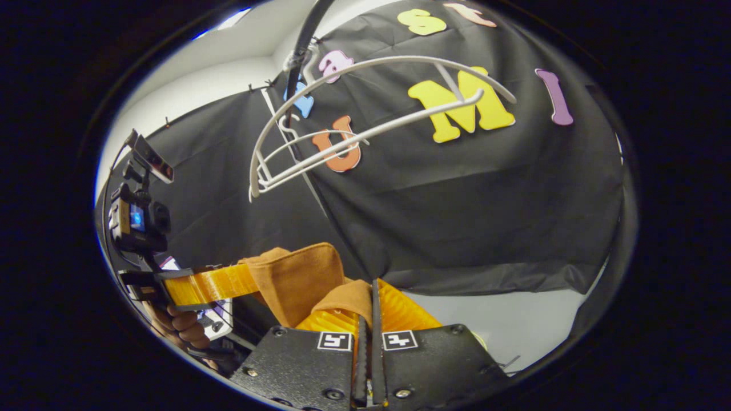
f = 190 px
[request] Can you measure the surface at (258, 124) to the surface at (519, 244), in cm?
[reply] 164.4 centimeters.
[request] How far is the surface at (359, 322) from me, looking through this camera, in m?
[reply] 0.080 meters.
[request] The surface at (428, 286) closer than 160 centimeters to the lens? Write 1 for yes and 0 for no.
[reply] 1
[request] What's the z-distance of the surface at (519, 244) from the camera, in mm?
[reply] 641 millimeters.
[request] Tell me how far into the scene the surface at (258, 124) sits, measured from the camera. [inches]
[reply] 35.5 inches.
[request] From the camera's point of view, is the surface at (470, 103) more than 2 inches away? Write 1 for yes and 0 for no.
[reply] 1
